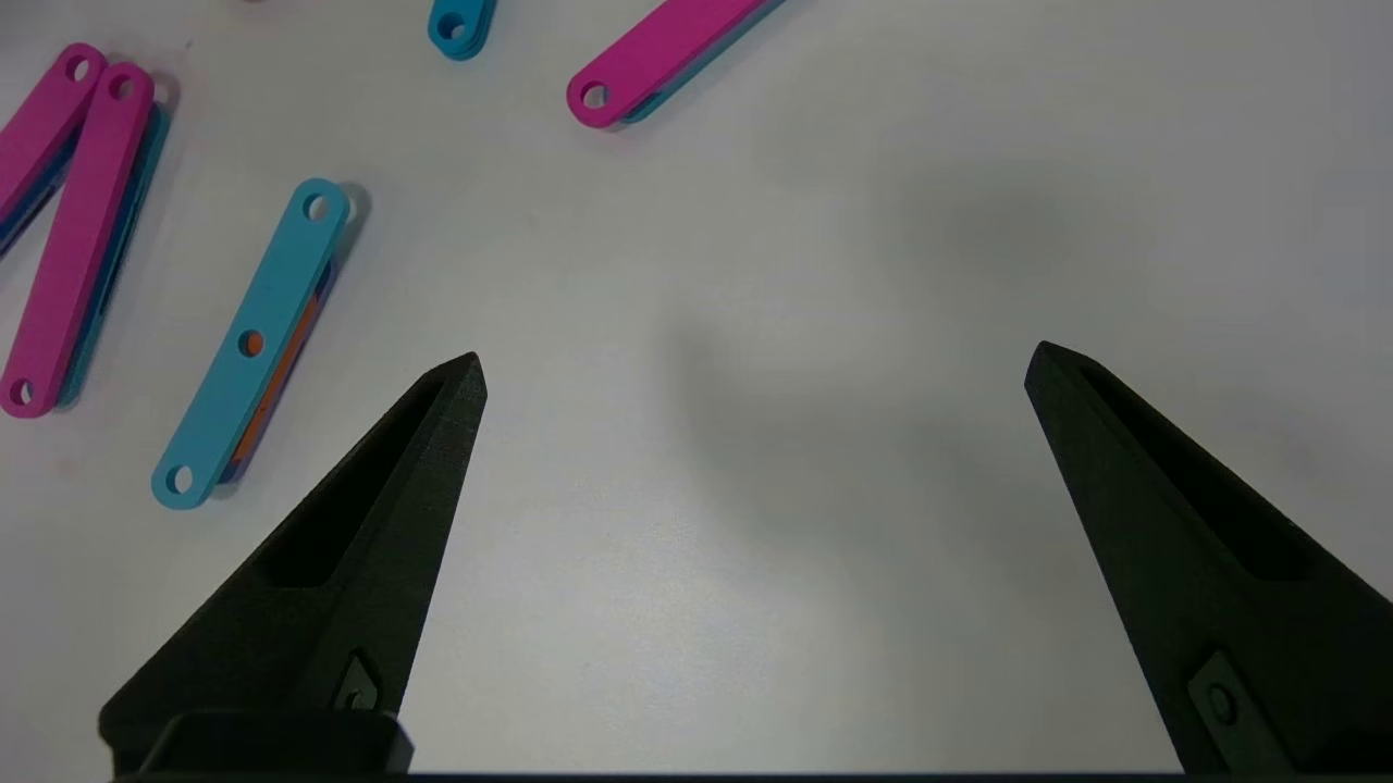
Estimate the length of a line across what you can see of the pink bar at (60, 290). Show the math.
True size ≈ 12.8 cm
Edge pixels: (19, 416), (135, 65)
Apparent size = √((135 − 19)² + (416 − 65)²) = 370 px
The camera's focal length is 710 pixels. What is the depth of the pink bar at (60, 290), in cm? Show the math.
Depth = focal length × true size ÷ apparent size = 710 × 12.8 ÷ 370 = 24.6 cm
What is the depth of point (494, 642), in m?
0.223
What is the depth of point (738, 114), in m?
0.230
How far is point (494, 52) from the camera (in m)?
0.243
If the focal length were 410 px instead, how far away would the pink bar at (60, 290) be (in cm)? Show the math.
Depth = focal length × true size ÷ apparent size = 410 × 12.8 ÷ 370 = 14.2 cm
